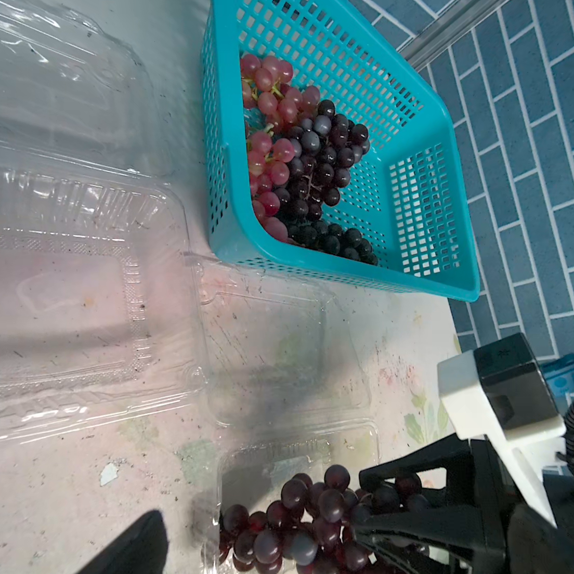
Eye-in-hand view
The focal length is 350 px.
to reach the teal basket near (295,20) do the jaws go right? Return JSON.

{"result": false}

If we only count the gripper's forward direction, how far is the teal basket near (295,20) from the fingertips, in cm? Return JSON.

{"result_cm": 35}

